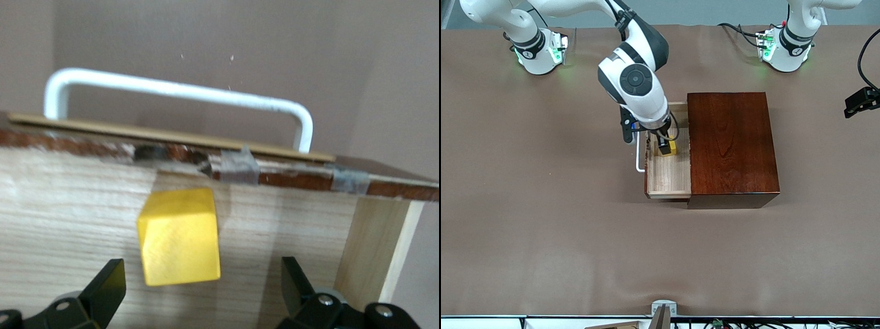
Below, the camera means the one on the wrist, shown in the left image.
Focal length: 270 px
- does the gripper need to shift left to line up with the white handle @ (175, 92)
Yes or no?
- Yes
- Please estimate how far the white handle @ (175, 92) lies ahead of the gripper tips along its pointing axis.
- I'd say 6 mm.
